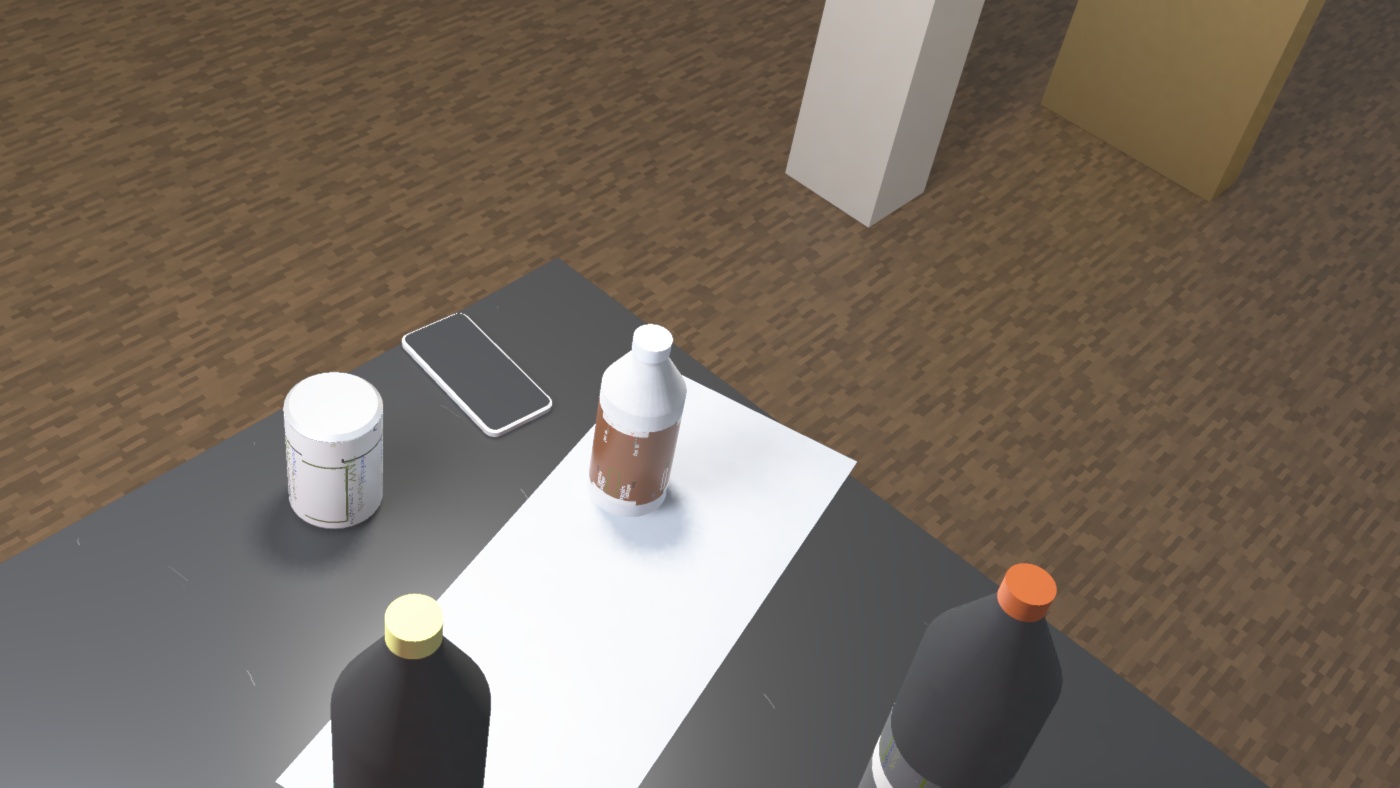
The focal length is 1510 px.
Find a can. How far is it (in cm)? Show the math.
Pixel: (334, 449)
Edges: (333, 372), (333, 528)
Size in pixels = 528 - 372 = 156 px
Actual size ≈ 12.6 cm
Depth = focal length · actual size / size in pixels = 1510 · 12.6 / 156 = 122.0 cm
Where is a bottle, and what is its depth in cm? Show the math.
Pixel: (637, 427)
Edges: (597, 413), (679, 427)
Size in pixels = √((679 - 597)² + (427 - 413)²) = 83 px
Actual size ≈ 6.6 cm
Depth = focal length · actual size / size in pixels = 1510 · 6.6 / 83 = 120.1 cm
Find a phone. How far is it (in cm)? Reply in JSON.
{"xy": [477, 374], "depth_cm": 134.1}
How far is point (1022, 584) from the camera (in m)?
0.862
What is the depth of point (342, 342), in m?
2.224
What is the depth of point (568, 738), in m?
1.103
